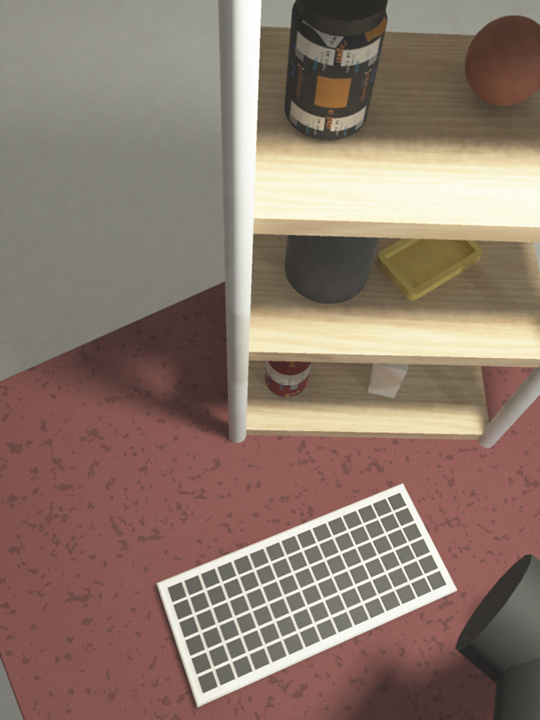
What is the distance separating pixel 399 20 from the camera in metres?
2.329

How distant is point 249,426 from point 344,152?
0.406 metres

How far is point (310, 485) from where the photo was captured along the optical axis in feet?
2.737

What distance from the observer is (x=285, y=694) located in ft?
2.398

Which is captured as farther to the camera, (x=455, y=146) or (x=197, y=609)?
(x=197, y=609)

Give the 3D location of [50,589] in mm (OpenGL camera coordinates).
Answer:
(-238, -249, -768)

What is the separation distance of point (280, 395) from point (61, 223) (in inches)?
49.32

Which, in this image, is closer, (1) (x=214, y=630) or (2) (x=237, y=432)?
(1) (x=214, y=630)

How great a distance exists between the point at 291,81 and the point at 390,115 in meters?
0.091

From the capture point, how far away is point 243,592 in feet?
2.500

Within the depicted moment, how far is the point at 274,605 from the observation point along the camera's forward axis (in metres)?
0.755

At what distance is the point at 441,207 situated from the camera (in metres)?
0.503

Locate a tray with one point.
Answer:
(426,263)

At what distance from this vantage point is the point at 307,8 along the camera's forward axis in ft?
1.443

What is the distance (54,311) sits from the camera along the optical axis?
1.769 meters

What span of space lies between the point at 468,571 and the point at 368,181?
0.489 m

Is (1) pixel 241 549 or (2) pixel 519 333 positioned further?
(1) pixel 241 549

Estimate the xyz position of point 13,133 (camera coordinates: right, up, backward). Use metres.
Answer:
(-0.736, 0.652, -2.034)
